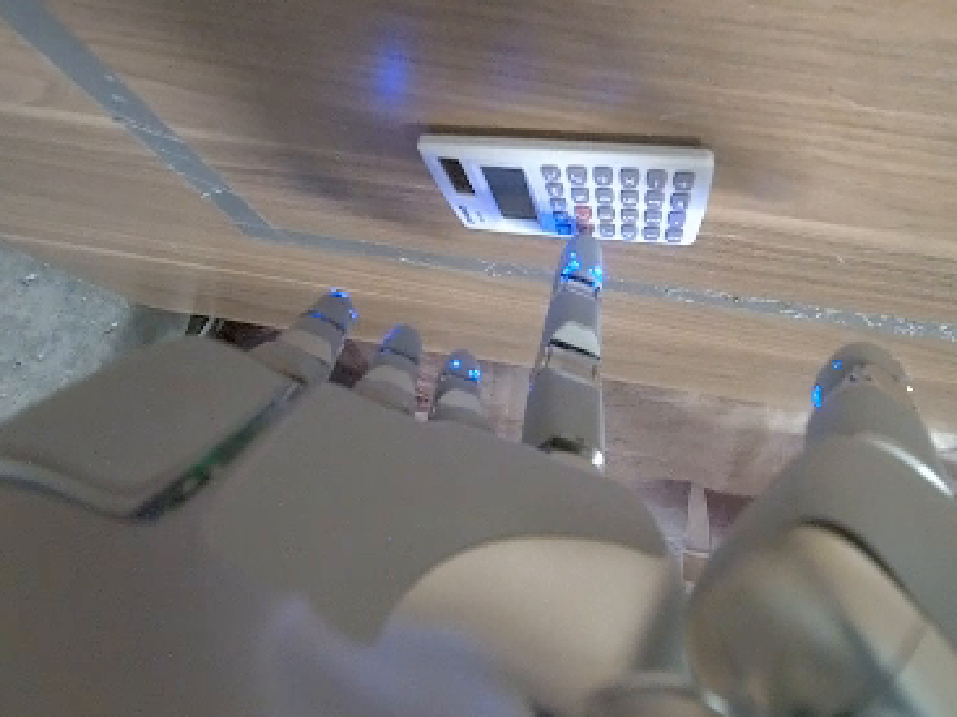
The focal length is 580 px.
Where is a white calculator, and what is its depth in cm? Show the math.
Location: (528, 186)
Endpoints: (439, 182), (708, 196)
Span in the image = sqrt((708 - 439)**2 + (196 - 182)**2) = 269 px
Actual span ~ 8.4 cm
Depth = focal length * actual span / span in the image = 580 * 8.4 / 269 = 18.1 cm
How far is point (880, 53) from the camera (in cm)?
11.9
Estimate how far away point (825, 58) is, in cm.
12.3
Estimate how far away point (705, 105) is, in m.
0.143
